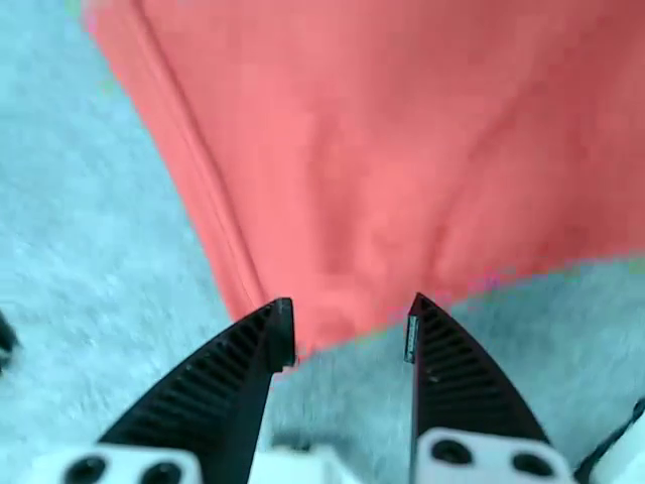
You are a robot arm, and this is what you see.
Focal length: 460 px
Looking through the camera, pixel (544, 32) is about 16.7 cm away.
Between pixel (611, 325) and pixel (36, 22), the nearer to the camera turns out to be pixel (36, 22).
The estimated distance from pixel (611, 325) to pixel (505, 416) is 17.7 cm.
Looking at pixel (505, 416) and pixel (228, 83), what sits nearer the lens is pixel (505, 416).
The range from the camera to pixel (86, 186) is 19.4 cm.
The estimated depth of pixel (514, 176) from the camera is 19.0 cm.
